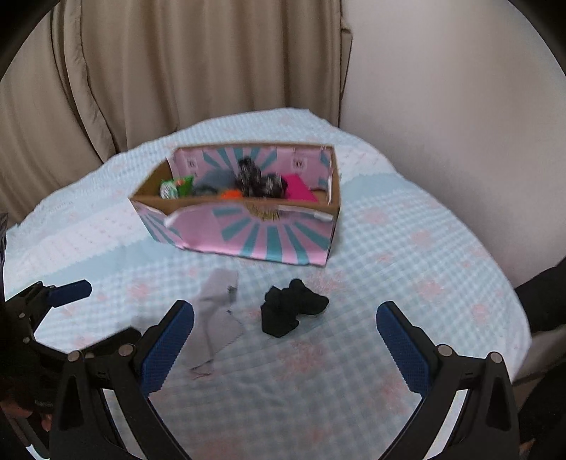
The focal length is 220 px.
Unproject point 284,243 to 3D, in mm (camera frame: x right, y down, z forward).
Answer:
(0, 3, 286)

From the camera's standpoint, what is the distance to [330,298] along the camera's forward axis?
0.26 meters

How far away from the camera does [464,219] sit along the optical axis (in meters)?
0.45

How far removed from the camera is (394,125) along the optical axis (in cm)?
59.3

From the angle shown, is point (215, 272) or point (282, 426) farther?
point (215, 272)

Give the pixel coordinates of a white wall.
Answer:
(460, 106)

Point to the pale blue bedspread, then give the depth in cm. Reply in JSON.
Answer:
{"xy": [407, 255], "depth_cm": 29.8}

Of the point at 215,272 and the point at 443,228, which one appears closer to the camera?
the point at 215,272

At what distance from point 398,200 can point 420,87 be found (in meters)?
0.41

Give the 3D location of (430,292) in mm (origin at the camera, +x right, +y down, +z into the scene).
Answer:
(206, 72, 250)

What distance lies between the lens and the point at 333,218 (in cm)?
24.2

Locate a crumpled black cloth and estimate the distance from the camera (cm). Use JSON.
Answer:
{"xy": [290, 311], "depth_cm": 22.6}

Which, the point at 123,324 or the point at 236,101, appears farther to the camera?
the point at 236,101

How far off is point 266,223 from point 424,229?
285 millimetres

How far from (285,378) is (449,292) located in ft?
0.84

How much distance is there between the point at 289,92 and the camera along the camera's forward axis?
2.649 feet

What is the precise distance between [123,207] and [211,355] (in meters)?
0.43

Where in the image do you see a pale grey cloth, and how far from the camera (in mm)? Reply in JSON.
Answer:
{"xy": [216, 318], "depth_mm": 245}

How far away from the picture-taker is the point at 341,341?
0.22m

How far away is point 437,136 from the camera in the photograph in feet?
1.48

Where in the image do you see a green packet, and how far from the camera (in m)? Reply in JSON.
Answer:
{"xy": [175, 186], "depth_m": 0.320}

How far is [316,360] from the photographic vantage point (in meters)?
0.21
